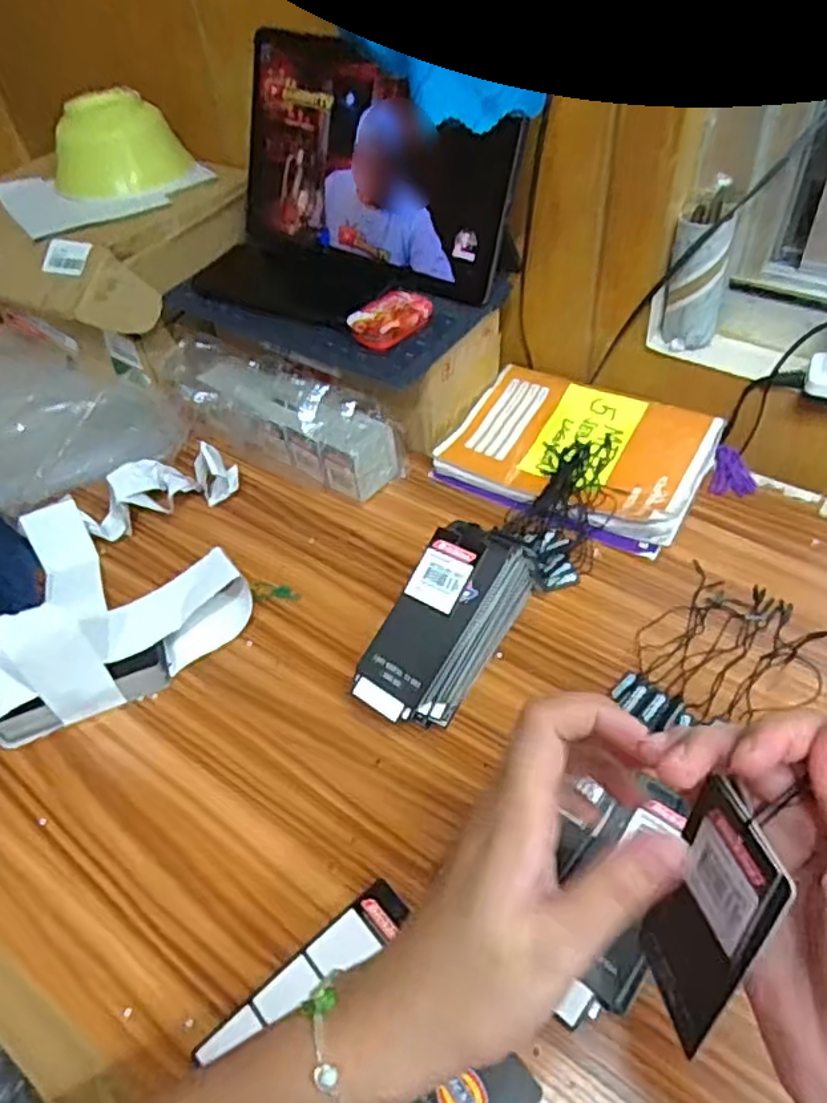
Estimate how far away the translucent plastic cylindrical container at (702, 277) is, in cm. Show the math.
Edges: (701, 225), (678, 352)
Real span ~ 10.2 cm
Apparent span = sqrt((701 - 678)**2 + (352 - 225)**2) = 129 px
Focal length ~ 740 px
Depth = focal length * real span / apparent span = 740 * 10.2 / 129 = 58.5 cm
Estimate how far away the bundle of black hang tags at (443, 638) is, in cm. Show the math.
Edges: (500, 533), (391, 722)
Real span ~ 14.2 cm
Apparent span = sqrt((500 - 391)**2 + (722 - 533)**2) = 218 px
Depth = focal length * real span / apparent span = 740 * 14.2 / 218 = 48.2 cm
